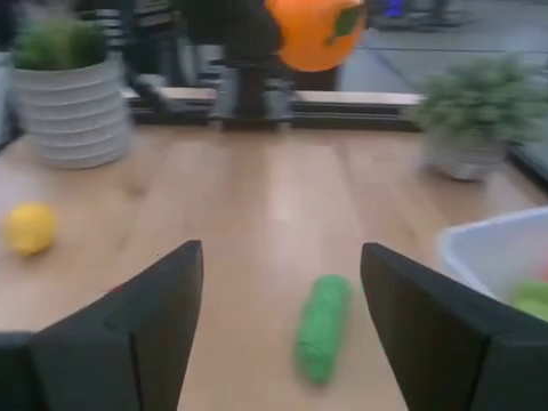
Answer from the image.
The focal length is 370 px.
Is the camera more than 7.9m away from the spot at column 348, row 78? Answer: No.
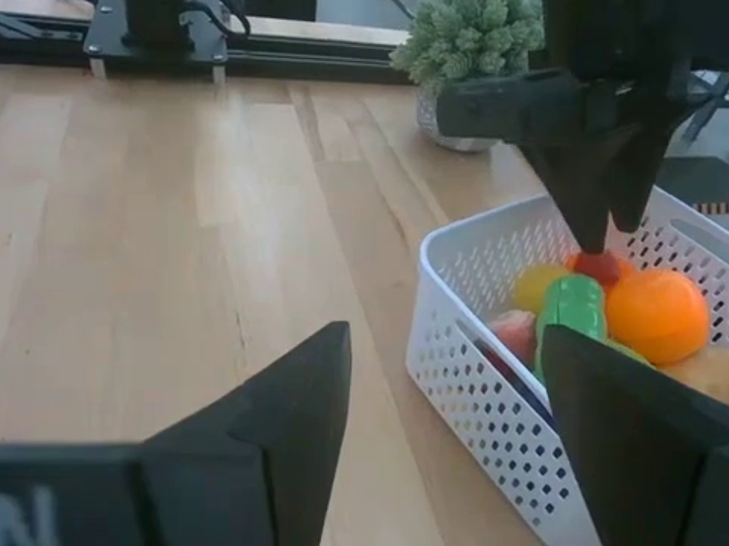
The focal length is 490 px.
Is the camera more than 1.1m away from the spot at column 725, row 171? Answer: Yes.
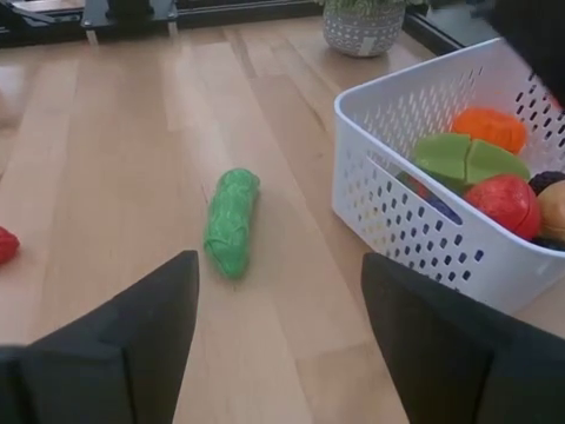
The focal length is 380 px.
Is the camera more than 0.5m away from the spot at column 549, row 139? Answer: No.
